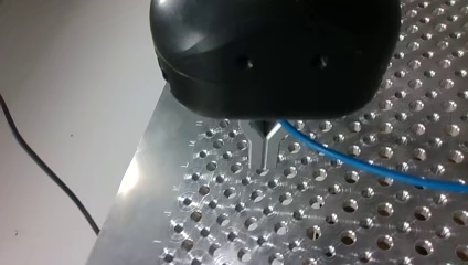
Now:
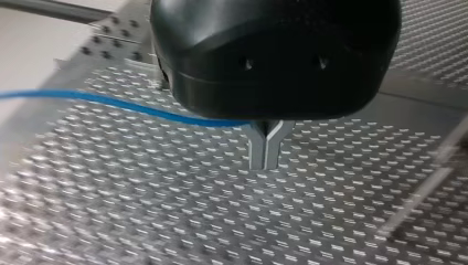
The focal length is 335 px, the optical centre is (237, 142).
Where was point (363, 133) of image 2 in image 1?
out of view
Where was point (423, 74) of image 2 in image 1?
out of view
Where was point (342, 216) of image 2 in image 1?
out of view
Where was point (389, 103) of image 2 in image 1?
out of view
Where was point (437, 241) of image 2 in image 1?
out of view
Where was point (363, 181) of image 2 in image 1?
out of view
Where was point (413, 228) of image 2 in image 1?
out of view
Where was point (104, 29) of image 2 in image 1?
out of view
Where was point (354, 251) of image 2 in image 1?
out of view
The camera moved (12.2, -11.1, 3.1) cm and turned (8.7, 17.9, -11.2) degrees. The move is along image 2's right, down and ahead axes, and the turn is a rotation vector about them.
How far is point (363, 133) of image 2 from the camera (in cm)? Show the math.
Same point in image 1: out of view, so can't triangulate
Estimated depth ≈ 40.7 cm
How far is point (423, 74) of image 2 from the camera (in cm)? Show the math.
Same point in image 1: out of view, so can't triangulate
Estimated depth ≈ 50.9 cm
